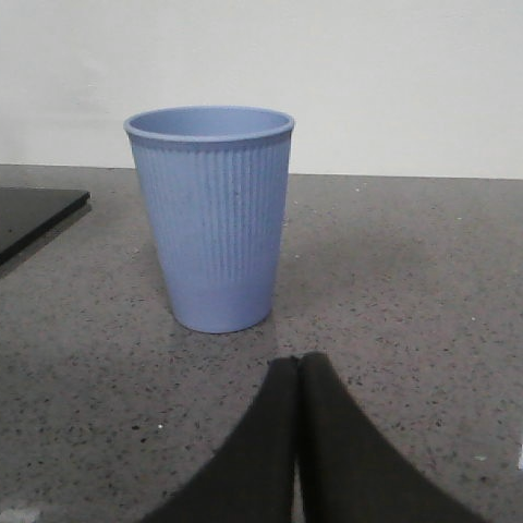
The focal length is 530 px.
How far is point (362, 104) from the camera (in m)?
0.533
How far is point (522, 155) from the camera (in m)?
0.542
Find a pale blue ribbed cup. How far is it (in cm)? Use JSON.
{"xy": [214, 211], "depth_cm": 24.3}
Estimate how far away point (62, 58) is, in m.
0.532
